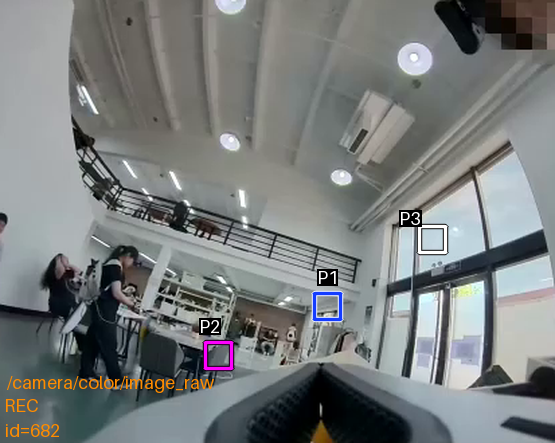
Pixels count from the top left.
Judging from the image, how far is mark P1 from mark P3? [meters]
3.46
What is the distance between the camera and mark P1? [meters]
5.38
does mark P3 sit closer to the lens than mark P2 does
No
